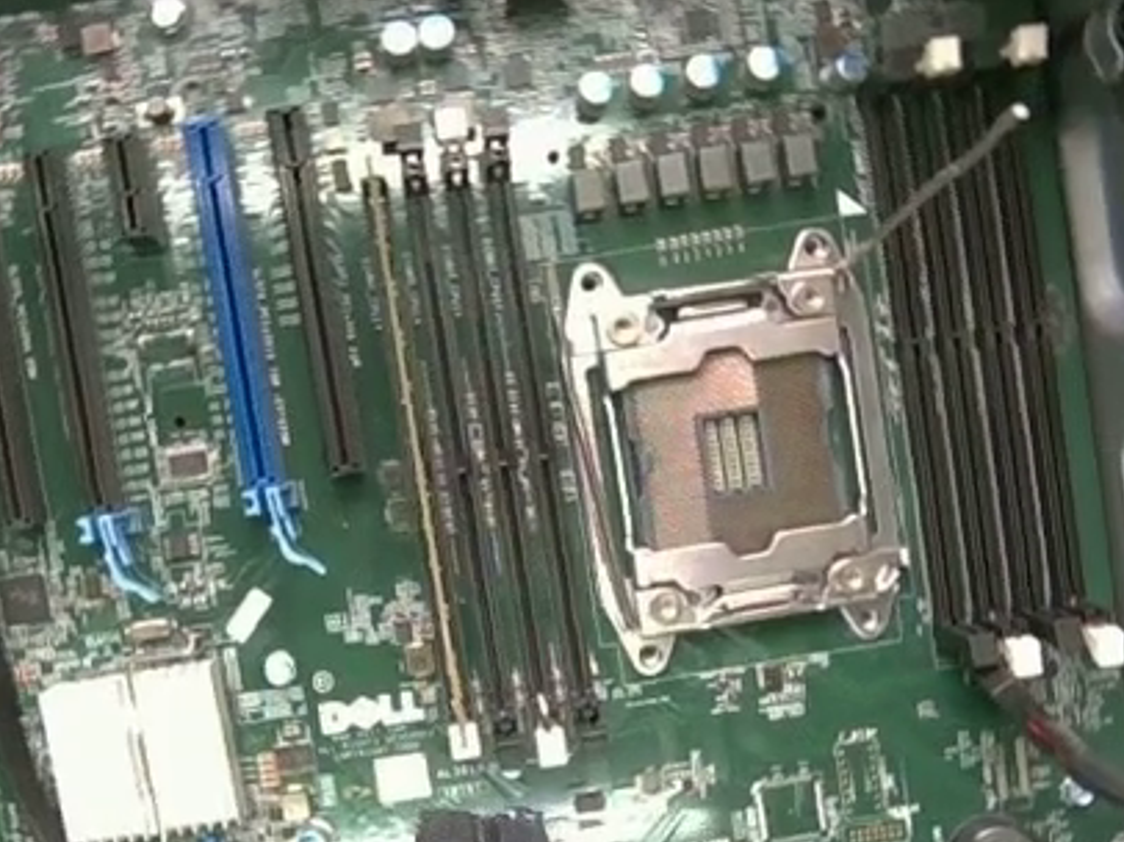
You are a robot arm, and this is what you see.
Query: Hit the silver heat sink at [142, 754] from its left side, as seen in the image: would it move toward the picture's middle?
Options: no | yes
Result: yes
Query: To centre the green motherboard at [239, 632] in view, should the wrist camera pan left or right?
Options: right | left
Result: left
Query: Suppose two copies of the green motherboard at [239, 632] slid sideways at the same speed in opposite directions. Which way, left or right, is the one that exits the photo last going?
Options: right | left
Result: right
